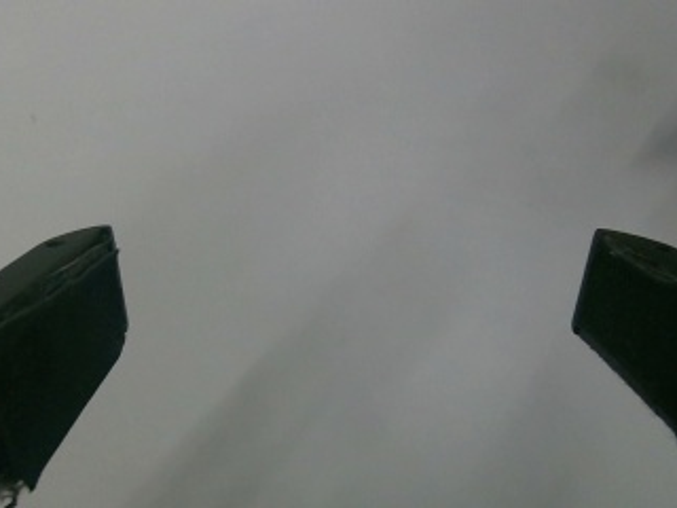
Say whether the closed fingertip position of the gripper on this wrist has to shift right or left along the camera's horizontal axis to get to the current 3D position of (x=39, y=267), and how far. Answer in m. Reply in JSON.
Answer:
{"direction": "left", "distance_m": 0.054}

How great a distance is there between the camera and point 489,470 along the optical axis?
14.8 cm

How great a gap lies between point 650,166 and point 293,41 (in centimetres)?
18.2

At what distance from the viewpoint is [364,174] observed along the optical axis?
202 mm

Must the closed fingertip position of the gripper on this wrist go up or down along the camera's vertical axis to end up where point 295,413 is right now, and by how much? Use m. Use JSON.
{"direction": "down", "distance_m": 0.051}

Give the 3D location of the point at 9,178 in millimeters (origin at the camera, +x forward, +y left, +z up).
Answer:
(191, 142, 33)

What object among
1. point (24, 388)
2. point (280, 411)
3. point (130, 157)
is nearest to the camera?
point (24, 388)

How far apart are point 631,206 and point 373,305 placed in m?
0.122

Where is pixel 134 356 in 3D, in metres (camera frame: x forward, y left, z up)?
(0.159, 0.073, -0.036)

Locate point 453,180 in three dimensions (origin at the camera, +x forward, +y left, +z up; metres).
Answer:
(0.202, -0.050, 0.032)

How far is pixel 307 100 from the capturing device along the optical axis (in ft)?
0.725

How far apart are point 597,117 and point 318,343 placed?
174 mm

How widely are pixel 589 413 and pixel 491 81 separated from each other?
159 millimetres

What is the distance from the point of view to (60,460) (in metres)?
0.142

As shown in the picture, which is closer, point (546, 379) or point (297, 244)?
point (546, 379)

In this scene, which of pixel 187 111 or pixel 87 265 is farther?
pixel 187 111

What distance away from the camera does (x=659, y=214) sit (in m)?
0.199

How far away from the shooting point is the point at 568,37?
0.252 m

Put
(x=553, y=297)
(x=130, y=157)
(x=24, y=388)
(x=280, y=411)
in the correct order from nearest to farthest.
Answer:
(x=24, y=388) → (x=280, y=411) → (x=553, y=297) → (x=130, y=157)

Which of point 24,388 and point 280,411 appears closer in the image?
point 24,388

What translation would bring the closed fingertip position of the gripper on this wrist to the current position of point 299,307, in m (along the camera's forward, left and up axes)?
(0.059, 0.020, -0.018)

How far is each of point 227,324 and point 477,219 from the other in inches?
4.30

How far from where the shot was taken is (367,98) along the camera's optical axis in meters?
0.223

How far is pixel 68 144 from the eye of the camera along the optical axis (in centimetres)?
20.2

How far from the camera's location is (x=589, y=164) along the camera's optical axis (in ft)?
0.690

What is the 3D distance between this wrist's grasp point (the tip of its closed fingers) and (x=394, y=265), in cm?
7.2

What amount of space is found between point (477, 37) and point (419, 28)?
0.101 ft
